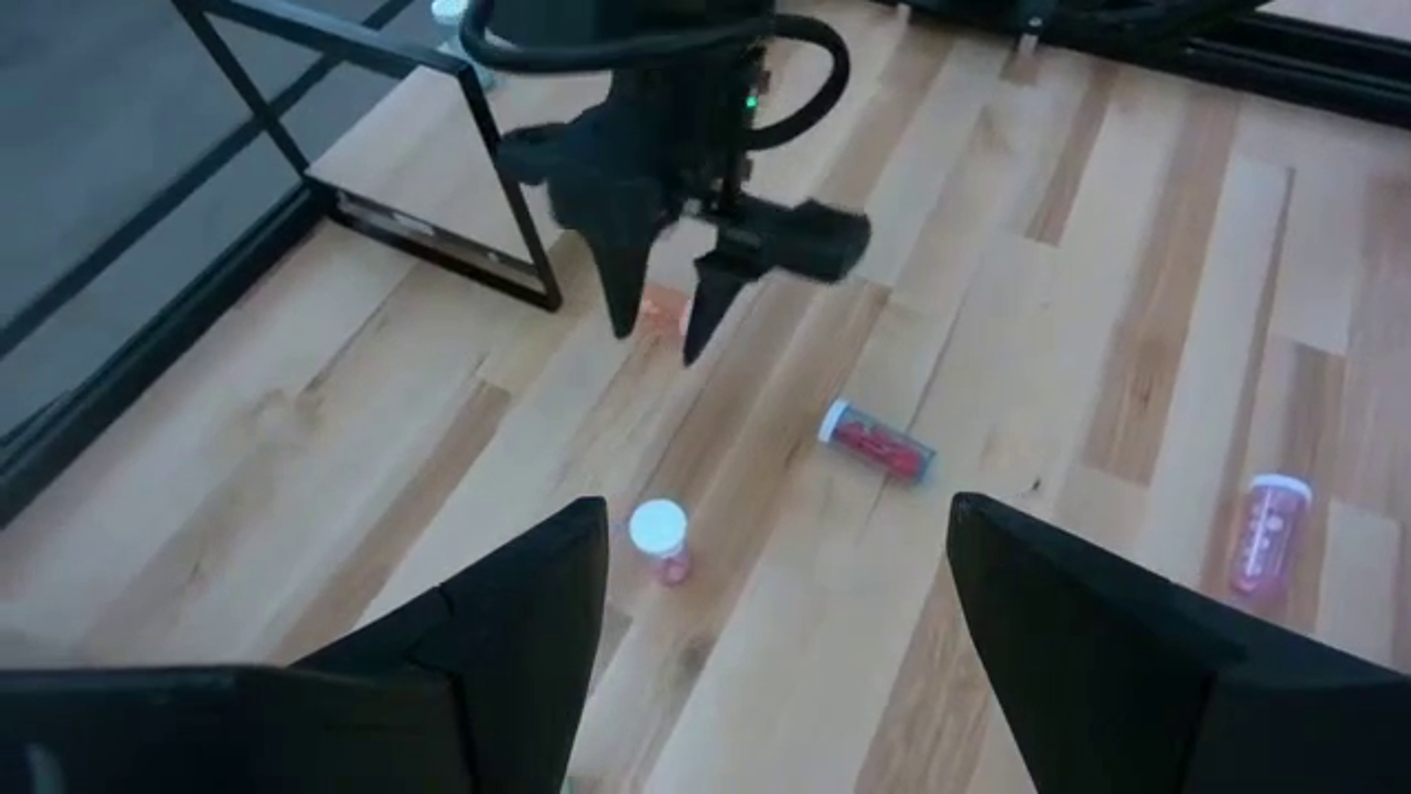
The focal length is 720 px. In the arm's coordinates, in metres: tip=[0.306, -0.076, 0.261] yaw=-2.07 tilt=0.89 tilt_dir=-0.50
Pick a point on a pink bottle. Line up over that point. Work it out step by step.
Pink bottle: at (1282, 495)
Going straight down, the gripper lands at: (739, 735)
Offset right in the image ≈ 0.283 m
Offset up in the image ≈ 0.107 m
Image right, in the arm's axes = (cos(yaw), sin(yaw)) = (cos(-2.07), sin(-2.07)) = (-0.479, -0.878)
Image up, in the arm's axes = (-sin(yaw), cos(yaw)) = (0.878, -0.479)
Move = offset right × image right + offset up × image up = 0.283 × (-0.479, -0.878) + 0.107 × (0.878, -0.479) = (-0.042, -0.300) m
New position = tip + move = (0.306, -0.076) + (-0.042, -0.300) = (0.264, -0.376) m
Length of the move = √((-0.042)² + (-0.300)²) = 0.303 m
Lined up to begin with (within 0.02 m)? 0.303 ≥ 0.02, so no
